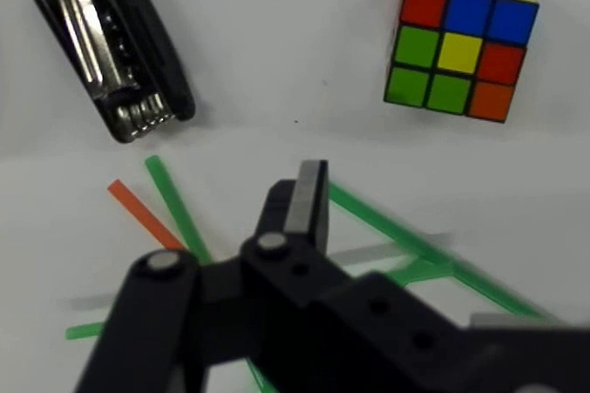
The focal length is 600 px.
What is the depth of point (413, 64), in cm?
24.7
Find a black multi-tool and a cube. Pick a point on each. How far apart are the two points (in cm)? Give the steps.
Black multi-tool: pixel (114, 41), depth ≈ 28.1 cm
Cube: pixel (461, 45), depth ≈ 24.2 cm
Offset in the image plane ≈ 15.7 cm
Depth offset = 28.1 - 24.2 = 3.9 cm
Total distance = √(offset in the image plane² + depth offset²) = √(15.7² + 3.9²) = 16.2 cm
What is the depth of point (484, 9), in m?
0.235
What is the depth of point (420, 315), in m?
0.089
